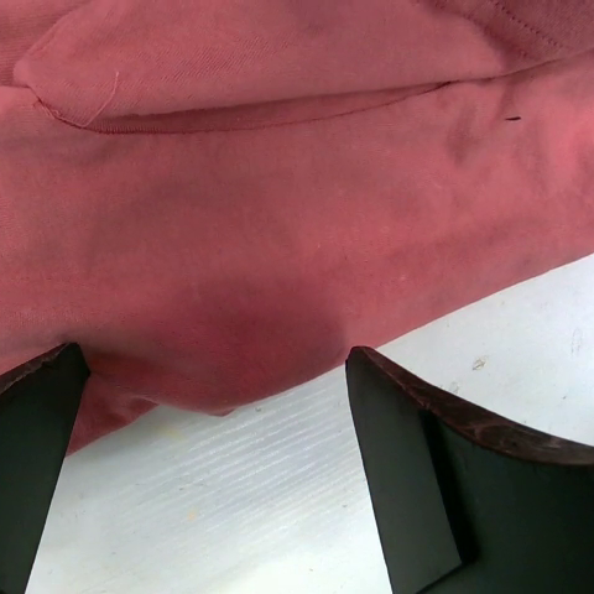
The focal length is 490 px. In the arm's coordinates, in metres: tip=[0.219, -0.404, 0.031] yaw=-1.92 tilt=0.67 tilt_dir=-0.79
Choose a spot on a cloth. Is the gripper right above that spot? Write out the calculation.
Cloth: pixel (220, 194)
Spot straight below the gripper: (208, 352)
Gap right in the image ≈ 0.006 m
Gap up in the image ≈ 0.047 m
Image right, in the arm's axes = (cos(yaw), sin(yaw)) = (cos(-1.92), sin(-1.92)) = (-0.342, -0.940)
Image up, in the arm's axes = (-sin(yaw), cos(yaw)) = (0.940, -0.342)
Move = gap right · image right + gap up · image up = 0.006 · (-0.342, -0.940) + 0.047 · (0.940, -0.342) = (0.042, -0.022) m
Goal = tip + move = (0.219, -0.404) + (0.042, -0.022) = (0.261, -0.426) m
Distance to move = √(0.042² + (-0.022)²) = 0.047 m
Lined up (within 0.02 m)? 0.047 ≥ 0.02, so no
